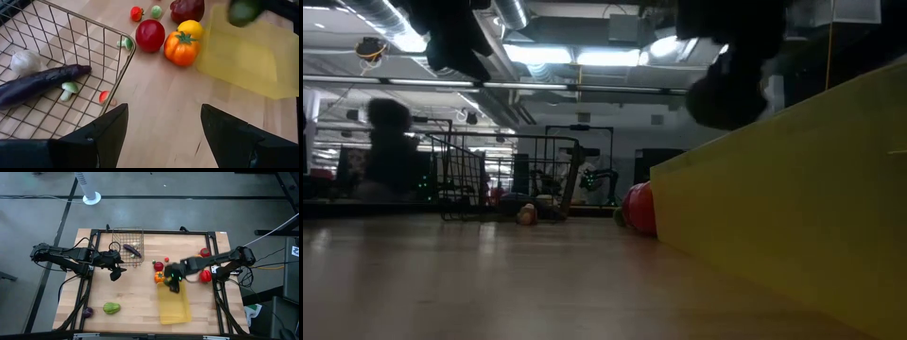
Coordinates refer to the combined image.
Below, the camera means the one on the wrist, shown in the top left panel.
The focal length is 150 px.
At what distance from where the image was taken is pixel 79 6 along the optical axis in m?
0.386

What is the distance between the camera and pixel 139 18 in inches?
15.45

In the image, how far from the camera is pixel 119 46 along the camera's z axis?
36.0 cm

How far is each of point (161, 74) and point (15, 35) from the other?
0.325 m

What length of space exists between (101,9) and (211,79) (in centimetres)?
33.3

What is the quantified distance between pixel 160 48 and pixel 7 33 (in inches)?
13.09

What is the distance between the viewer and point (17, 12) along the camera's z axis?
34.2 cm

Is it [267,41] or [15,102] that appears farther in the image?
[267,41]

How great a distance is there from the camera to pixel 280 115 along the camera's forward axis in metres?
0.365

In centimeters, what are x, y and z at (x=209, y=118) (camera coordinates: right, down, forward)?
(3.7, 2.1, 9.3)

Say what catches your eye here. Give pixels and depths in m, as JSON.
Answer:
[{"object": "small mushroom", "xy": [69, 88], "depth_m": 0.279}, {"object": "purple eggplant", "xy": [41, 84], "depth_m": 0.258}, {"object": "dark red pepper", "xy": [187, 8], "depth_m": 0.381}, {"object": "whitish garlic", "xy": [24, 61], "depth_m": 0.263}, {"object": "yellow lemon", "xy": [191, 28], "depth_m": 0.368}]

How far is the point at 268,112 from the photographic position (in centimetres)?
36.3

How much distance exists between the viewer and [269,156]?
5.3cm

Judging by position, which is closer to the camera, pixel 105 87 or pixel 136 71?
pixel 105 87

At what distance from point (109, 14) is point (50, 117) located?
28.0 centimetres

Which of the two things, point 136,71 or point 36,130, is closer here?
point 36,130

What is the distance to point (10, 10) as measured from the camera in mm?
335

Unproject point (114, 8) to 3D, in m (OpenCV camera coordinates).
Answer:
(-0.094, -0.201, 0.405)
